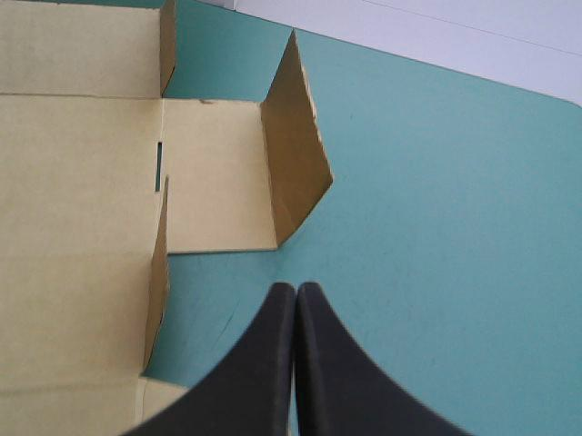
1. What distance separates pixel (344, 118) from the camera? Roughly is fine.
roughly 50 cm
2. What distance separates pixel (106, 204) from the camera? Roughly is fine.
roughly 39 cm
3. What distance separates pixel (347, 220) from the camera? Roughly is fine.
roughly 42 cm
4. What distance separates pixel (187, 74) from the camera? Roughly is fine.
roughly 50 cm
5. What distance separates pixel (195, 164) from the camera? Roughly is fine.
roughly 43 cm
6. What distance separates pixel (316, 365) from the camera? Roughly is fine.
roughly 8 cm
